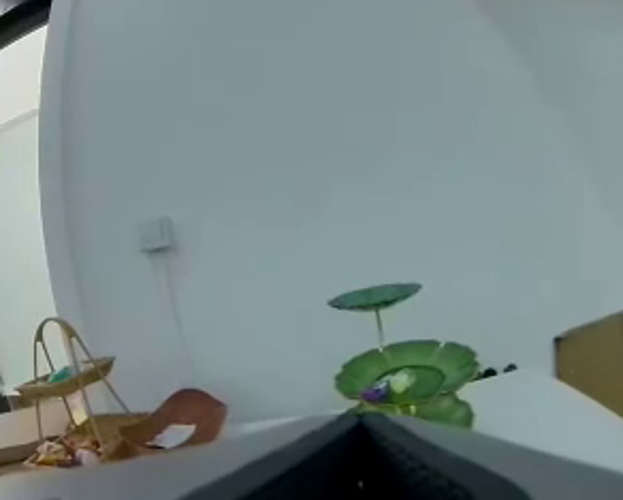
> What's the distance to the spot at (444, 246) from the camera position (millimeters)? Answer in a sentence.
The camera sees the spot at (444, 246) at a depth of 816 mm.
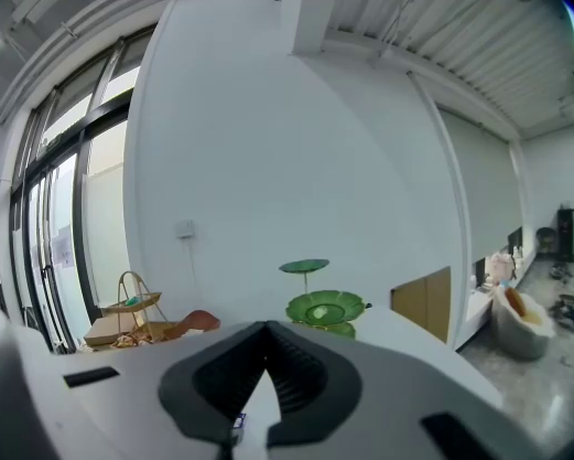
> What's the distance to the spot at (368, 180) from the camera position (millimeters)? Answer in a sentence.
The camera sees the spot at (368, 180) at a depth of 900 mm.
